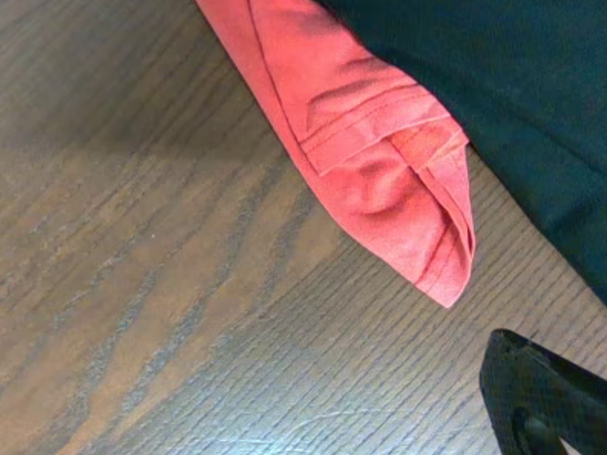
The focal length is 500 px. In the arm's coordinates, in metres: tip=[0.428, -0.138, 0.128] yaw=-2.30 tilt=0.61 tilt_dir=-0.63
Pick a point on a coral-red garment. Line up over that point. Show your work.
Coral-red garment: at (371, 138)
Going straight down, the gripper lands at: (255, 320)
Gap right in the image ≈ 0.051 m
Gap up in the image ≈ 0.078 m
Image right, in the arm's axes = (cos(yaw), sin(yaw)) = (cos(-2.30), sin(-2.30)) = (-0.666, -0.746)
Image up, in the arm's axes = (-sin(yaw), cos(yaw)) = (0.746, -0.666)
Move = gap right × image right + gap up × image up = 0.051 × (-0.666, -0.746) + 0.078 × (0.746, -0.666) = (0.024, -0.090) m
Target = tip + move = (0.428, -0.138) + (0.024, -0.090) = (0.452, -0.228) m
Distance to move = √(0.024² + (-0.090)²) = 0.093 m
Lined up before moving (within 0.02 m)? 0.093 ≥ 0.02, so no
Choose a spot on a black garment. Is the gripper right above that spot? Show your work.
Black garment: at (549, 17)
Going straight down, the gripper lands at: (255, 320)
Gap right in the image ≈ 0.137 m
Gap up in the image ≈ 0.137 m
Image right, in the arm's axes = (cos(yaw), sin(yaw)) = (cos(-2.30), sin(-2.30)) = (-0.666, -0.746)
Image up, in the arm's axes = (-sin(yaw), cos(yaw)) = (0.746, -0.666)
Move = gap right × image right + gap up × image up = 0.137 × (-0.666, -0.746) + 0.137 × (0.746, -0.666) = (0.011, -0.193) m
Target = tip + move = (0.428, -0.138) + (0.011, -0.193) = (0.439, -0.331) m
Distance to move = √(0.011² + (-0.193)²) = 0.193 m
Lined up (within 0.02 m)? 0.193 ≥ 0.02, so no
